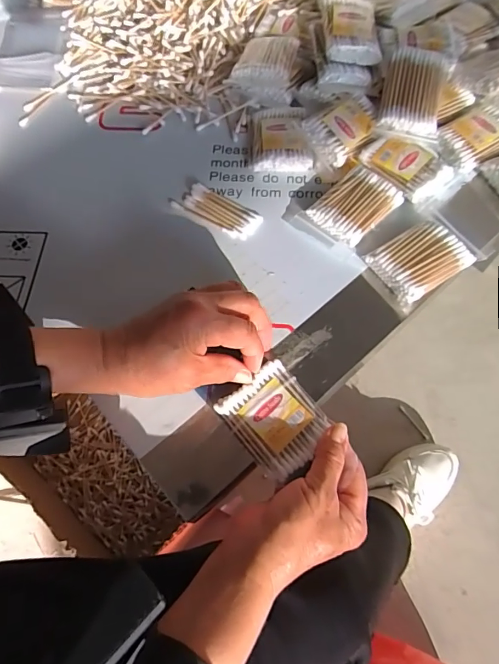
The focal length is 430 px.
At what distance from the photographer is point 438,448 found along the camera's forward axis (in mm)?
729

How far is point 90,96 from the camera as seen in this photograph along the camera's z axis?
0.48m

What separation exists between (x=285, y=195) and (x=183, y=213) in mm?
100

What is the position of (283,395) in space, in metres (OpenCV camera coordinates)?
(0.026, 0.049, 0.333)

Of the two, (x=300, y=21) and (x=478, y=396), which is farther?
(x=478, y=396)

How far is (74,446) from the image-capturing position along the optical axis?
29.87 inches

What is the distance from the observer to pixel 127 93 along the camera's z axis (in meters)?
0.48

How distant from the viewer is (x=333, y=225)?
0.39 m

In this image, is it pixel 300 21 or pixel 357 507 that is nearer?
pixel 357 507

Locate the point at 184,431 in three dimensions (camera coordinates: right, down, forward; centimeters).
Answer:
(-5.0, 7.7, 33.4)

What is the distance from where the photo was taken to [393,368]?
0.83 m

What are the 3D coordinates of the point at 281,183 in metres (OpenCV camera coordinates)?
(0.031, -0.147, 0.432)

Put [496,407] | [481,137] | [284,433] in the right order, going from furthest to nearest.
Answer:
[496,407], [481,137], [284,433]

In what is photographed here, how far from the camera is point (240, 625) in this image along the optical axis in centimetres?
23.7

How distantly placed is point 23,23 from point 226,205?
1.240 feet

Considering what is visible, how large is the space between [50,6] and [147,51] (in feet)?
0.66

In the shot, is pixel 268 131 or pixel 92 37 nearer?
pixel 268 131

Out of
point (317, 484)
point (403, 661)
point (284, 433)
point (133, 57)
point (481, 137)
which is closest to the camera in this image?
point (317, 484)

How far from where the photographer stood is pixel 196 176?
43.6 cm

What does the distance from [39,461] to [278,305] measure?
0.59 m

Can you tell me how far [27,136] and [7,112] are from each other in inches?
1.67

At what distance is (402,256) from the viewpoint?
0.38 m
